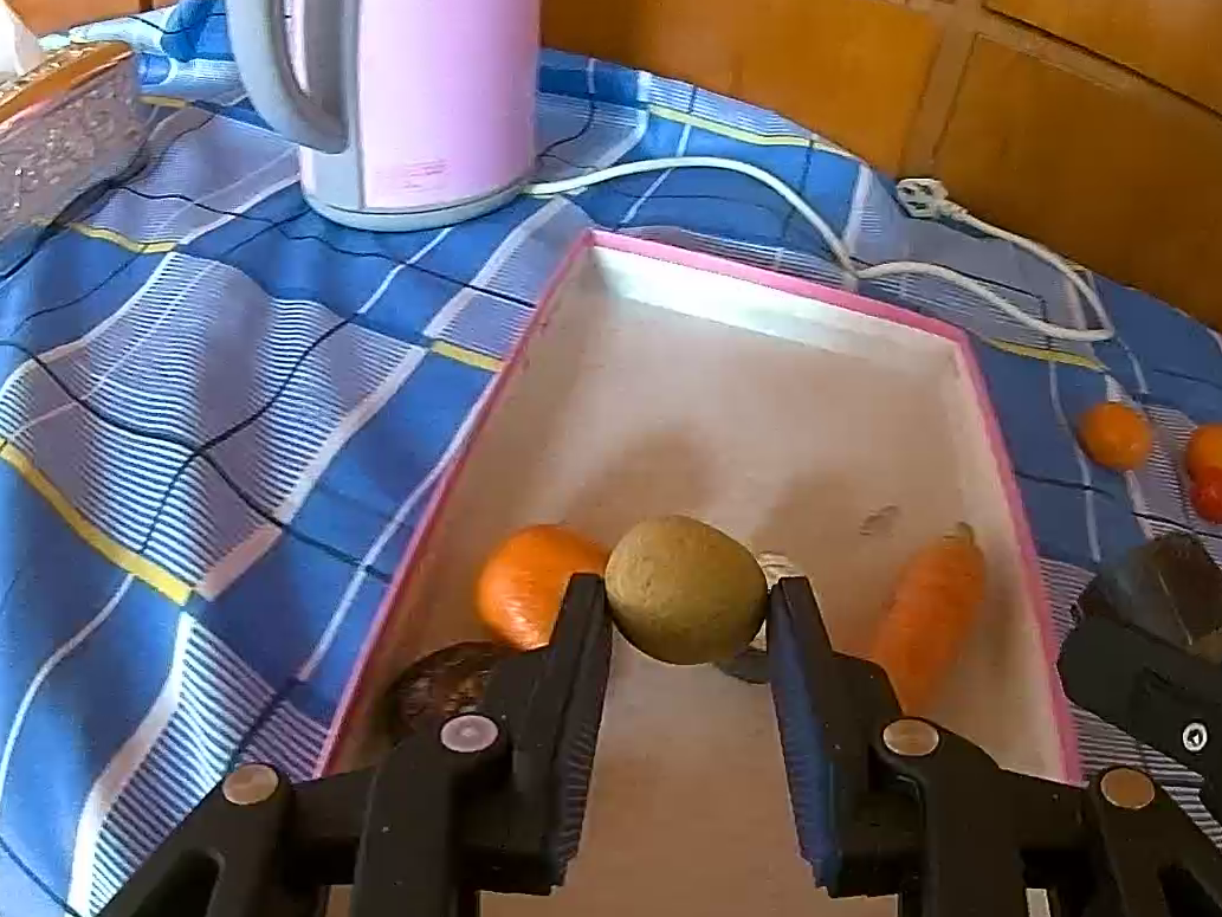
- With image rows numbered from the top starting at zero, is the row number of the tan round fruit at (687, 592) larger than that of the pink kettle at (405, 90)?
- Yes.
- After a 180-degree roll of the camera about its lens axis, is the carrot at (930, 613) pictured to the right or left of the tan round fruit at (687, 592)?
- Left.
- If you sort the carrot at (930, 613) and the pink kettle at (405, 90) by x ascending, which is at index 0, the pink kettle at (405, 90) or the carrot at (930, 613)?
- The pink kettle.
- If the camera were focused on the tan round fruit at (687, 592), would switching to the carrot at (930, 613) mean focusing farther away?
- Yes.
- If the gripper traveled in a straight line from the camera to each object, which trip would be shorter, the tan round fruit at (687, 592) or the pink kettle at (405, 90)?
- The tan round fruit.
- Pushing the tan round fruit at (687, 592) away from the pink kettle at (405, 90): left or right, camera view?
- Right.
